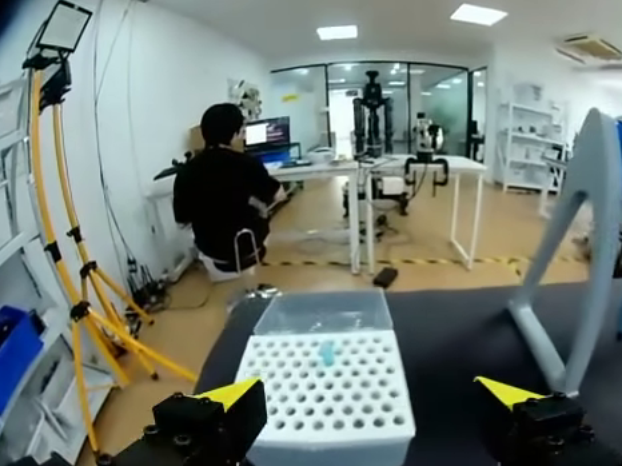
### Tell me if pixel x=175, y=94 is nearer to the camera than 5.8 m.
Yes.

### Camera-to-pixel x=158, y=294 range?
1.94 m.

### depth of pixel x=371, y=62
4.76 m.

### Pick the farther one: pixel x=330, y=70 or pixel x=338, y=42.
Pixel x=330, y=70.

